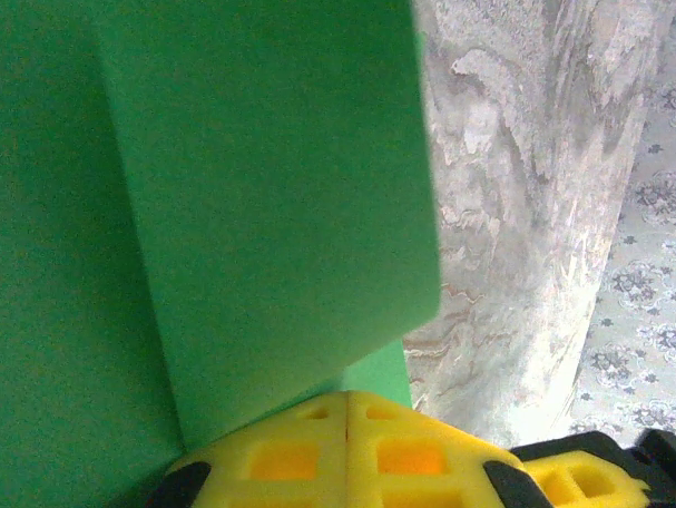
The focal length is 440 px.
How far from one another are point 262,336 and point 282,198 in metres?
0.021

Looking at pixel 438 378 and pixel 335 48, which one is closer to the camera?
pixel 335 48

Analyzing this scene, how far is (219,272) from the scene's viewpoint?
0.059 metres

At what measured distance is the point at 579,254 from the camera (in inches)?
12.79

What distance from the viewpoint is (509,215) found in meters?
0.166

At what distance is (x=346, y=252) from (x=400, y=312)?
2.7cm

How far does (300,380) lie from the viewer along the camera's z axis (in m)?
0.076

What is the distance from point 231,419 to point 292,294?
21mm

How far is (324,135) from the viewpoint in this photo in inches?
2.71

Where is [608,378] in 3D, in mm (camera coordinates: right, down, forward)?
(380, 174, 609)

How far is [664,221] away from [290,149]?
24.83 inches

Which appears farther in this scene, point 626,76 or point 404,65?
point 626,76

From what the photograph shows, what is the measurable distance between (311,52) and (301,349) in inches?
1.84

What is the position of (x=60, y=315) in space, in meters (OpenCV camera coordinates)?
(-0.030, 0.007, 0.046)

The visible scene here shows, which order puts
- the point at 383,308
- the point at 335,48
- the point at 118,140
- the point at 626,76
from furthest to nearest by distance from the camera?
the point at 626,76
the point at 383,308
the point at 335,48
the point at 118,140

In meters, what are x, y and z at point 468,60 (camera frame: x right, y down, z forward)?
(0.032, -0.048, 0.108)

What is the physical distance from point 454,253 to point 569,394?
52.5 cm

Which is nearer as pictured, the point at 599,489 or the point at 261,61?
the point at 261,61

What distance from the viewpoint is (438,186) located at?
0.112 m

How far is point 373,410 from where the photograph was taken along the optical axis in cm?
8.1

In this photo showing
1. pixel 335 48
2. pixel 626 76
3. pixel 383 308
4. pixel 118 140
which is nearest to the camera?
pixel 118 140

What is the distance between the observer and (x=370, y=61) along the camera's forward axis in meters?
0.074

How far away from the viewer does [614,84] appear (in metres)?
0.270
